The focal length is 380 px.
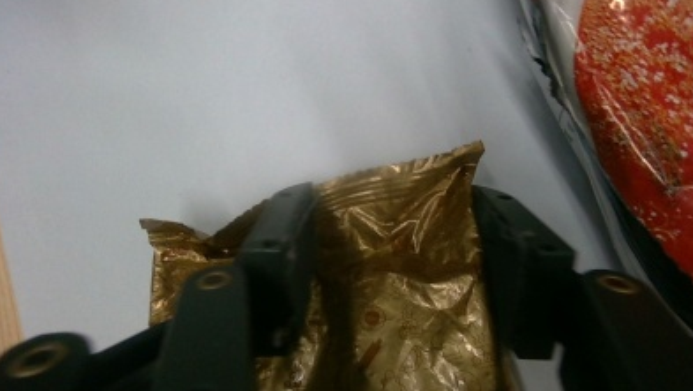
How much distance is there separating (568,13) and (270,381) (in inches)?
4.25

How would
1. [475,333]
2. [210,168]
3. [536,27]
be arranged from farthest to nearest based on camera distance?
[210,168] → [536,27] → [475,333]

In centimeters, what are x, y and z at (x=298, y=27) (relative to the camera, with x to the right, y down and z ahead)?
(-1.6, -5.8, 13.3)

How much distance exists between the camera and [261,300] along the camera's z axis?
0.225 ft

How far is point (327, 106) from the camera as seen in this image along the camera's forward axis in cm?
12.3

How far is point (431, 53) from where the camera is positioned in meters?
0.128

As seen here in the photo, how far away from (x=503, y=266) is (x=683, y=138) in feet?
0.164

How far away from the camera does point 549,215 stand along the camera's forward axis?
0.363ft

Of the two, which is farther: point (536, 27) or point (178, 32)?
point (178, 32)

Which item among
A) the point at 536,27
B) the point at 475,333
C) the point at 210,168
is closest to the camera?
the point at 475,333

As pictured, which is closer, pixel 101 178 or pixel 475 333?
pixel 475 333

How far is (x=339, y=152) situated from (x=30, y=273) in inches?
3.78

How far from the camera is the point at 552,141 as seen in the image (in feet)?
0.385

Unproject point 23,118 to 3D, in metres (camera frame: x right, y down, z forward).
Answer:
(-0.105, -0.025, 0.126)

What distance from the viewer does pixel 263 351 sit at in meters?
0.071

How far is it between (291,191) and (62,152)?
0.084 meters

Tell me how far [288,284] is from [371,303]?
0.058 feet

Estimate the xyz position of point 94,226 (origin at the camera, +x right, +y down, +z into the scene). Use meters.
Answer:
(-0.075, 0.009, 0.114)

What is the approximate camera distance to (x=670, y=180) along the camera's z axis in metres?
0.078

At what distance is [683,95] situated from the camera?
8.3 centimetres

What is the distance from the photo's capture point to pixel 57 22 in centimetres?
13.7

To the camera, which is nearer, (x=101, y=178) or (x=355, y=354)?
(x=355, y=354)

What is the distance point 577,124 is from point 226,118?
99mm
